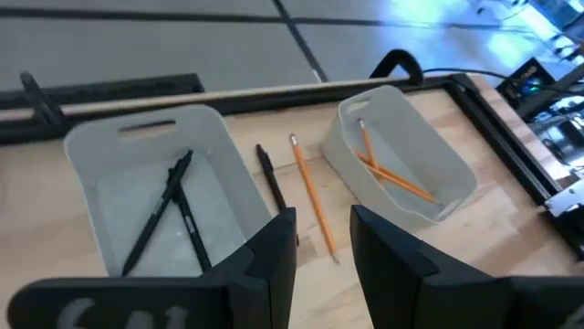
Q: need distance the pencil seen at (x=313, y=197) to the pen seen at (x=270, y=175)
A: 6.3 centimeters
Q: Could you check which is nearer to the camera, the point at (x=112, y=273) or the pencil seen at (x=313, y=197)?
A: the point at (x=112, y=273)
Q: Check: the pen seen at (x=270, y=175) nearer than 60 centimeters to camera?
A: yes
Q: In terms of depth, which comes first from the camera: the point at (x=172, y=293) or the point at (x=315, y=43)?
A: the point at (x=172, y=293)
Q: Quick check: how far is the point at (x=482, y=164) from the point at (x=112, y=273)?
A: 61.0 centimeters
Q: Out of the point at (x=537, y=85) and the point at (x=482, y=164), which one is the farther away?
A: the point at (x=537, y=85)
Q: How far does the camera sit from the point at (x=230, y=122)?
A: 41.2 centimeters
